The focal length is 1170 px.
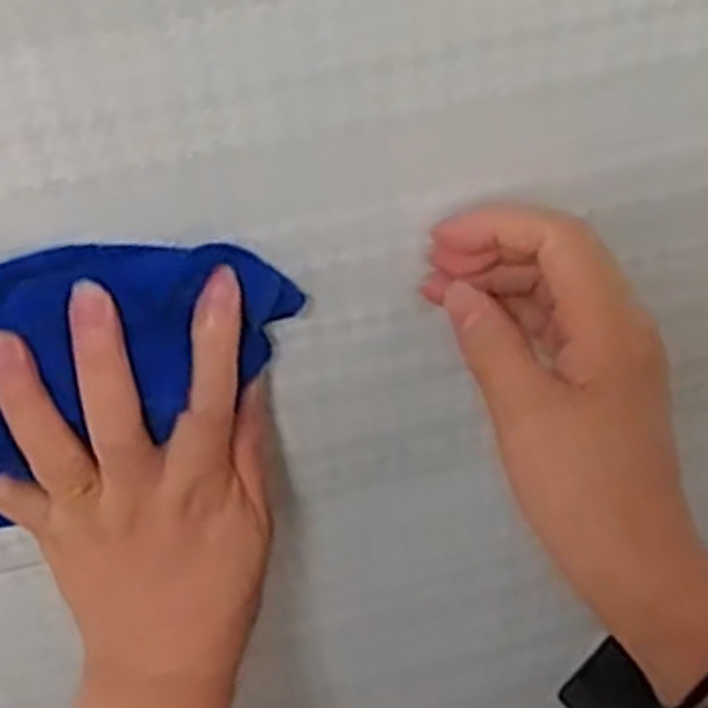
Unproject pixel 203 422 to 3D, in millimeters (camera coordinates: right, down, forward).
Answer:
(-49, 22, 383)

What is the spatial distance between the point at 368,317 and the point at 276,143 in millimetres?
69

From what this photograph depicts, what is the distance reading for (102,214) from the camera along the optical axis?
410 millimetres

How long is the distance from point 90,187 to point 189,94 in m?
0.05

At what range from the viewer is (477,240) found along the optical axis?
0.37 m

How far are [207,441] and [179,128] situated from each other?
10.6cm

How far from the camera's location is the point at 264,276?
375 millimetres

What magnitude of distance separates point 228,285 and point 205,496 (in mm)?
77

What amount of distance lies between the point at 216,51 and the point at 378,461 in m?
0.18

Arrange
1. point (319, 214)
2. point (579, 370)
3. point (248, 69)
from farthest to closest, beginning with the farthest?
1. point (319, 214)
2. point (248, 69)
3. point (579, 370)

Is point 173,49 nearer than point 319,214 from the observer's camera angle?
Yes

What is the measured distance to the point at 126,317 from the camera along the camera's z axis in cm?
35.4

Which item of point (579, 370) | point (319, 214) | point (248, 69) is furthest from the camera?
point (319, 214)

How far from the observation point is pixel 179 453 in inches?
15.18

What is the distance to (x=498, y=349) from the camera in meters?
0.37

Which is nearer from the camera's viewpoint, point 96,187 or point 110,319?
point 110,319

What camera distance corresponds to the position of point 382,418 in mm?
459

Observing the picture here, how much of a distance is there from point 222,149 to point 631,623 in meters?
0.21

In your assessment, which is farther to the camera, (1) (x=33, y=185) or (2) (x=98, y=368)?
(1) (x=33, y=185)

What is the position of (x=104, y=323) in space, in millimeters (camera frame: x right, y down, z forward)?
(-75, -9, 351)

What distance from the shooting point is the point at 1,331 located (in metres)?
0.34

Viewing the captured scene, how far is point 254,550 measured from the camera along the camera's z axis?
0.42 metres

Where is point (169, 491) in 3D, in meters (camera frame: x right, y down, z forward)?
(-0.061, 0.046, 0.389)
